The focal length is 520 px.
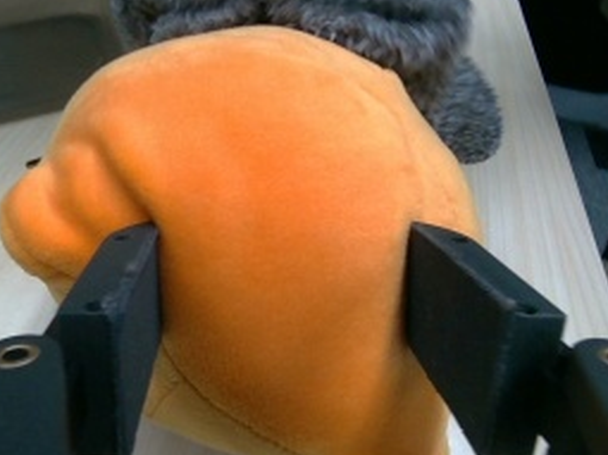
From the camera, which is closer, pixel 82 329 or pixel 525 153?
pixel 82 329

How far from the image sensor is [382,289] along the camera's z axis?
9.7 centimetres

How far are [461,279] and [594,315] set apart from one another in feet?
0.572

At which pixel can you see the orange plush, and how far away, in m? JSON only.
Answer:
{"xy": [258, 251], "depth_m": 0.093}

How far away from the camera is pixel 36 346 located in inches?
2.43

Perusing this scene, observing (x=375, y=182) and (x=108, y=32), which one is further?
(x=108, y=32)

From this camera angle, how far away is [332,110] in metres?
0.097

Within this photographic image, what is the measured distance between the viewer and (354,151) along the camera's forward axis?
0.097m

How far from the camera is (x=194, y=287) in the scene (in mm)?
95

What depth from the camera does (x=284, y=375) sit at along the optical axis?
96 millimetres

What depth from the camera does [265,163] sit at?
95 mm

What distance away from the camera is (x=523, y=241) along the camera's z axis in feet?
0.828

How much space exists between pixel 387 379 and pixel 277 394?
20 mm

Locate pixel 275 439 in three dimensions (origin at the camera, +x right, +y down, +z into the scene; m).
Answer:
(-0.006, 0.041, 0.099)

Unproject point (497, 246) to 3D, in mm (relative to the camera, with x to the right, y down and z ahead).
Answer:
(87, 9, 248)

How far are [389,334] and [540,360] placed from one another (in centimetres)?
2.9

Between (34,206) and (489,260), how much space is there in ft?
0.283

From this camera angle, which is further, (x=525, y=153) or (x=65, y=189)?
(x=525, y=153)
